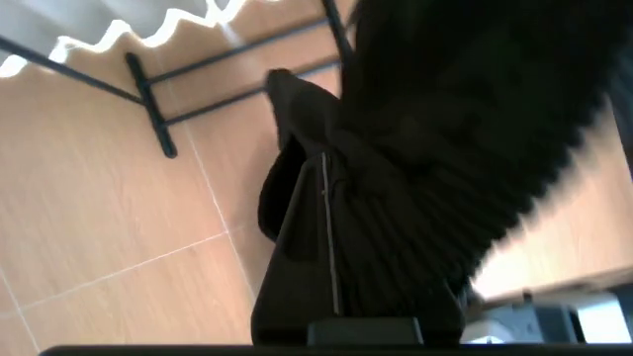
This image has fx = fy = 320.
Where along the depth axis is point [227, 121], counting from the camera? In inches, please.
Approximately 49.0 inches.

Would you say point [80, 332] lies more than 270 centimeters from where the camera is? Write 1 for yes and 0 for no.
0

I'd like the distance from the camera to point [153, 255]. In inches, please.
Approximately 49.4 inches.

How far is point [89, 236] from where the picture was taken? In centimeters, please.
Approximately 123.6 centimeters.

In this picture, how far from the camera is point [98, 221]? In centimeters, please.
Approximately 123.5 centimeters.

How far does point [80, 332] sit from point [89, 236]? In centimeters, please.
Approximately 37.6 centimeters.

